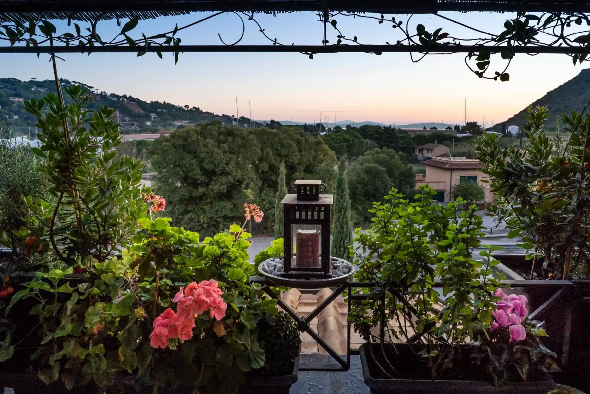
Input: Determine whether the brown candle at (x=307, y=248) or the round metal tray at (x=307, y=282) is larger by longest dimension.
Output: the round metal tray
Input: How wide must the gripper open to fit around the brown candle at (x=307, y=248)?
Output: 0.08 m
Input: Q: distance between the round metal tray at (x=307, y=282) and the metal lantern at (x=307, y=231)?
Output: 0.16 m
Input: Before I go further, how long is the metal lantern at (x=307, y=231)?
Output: 0.30 m
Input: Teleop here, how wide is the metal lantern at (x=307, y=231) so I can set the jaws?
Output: 0.14 m
